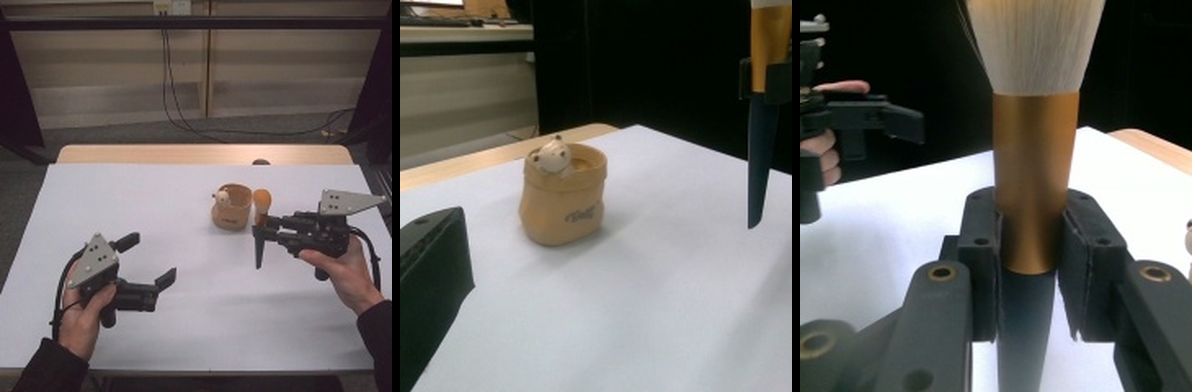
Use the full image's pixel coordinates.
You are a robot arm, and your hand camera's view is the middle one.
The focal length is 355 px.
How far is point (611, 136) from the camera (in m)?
0.62
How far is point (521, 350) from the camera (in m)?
0.23
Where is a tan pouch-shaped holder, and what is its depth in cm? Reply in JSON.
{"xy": [562, 201], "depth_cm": 30.9}
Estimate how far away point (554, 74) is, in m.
1.38
